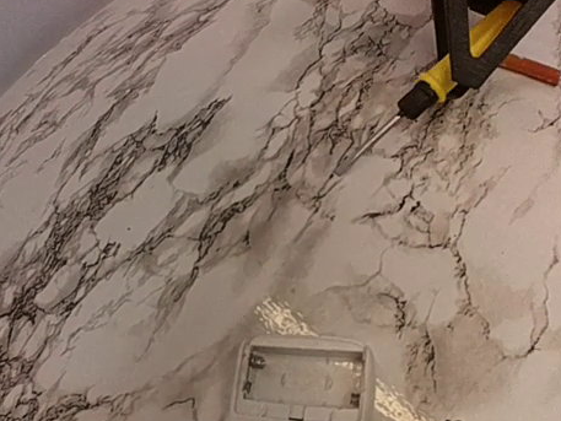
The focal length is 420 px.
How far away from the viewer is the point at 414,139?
0.710ft

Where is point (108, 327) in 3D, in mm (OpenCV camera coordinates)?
(-91, 61, 201)

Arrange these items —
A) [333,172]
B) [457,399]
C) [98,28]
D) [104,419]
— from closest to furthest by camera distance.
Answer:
[457,399]
[104,419]
[333,172]
[98,28]

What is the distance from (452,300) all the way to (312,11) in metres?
0.254

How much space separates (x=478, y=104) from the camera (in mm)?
220

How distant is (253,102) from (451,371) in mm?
198

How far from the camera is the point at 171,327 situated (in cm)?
19.2

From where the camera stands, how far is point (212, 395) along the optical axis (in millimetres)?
168

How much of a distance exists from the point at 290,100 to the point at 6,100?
360mm

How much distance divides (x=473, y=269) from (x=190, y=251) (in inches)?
5.50

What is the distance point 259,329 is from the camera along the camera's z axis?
180 mm

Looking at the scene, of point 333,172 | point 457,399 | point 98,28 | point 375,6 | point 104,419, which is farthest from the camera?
point 98,28

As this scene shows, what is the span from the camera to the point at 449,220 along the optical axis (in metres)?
0.185

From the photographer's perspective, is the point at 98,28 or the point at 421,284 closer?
the point at 421,284

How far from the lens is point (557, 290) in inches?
6.00

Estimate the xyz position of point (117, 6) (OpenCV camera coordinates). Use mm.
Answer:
(-200, -254, 446)

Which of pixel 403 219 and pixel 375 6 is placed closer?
pixel 403 219

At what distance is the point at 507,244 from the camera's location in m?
0.171

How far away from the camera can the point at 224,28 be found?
0.333 meters

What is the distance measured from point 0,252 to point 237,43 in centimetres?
24.3

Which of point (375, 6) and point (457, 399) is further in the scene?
point (375, 6)

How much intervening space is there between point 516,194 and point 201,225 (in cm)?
16.4

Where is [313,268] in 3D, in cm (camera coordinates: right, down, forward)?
(1.5, 2.7, 19.0)
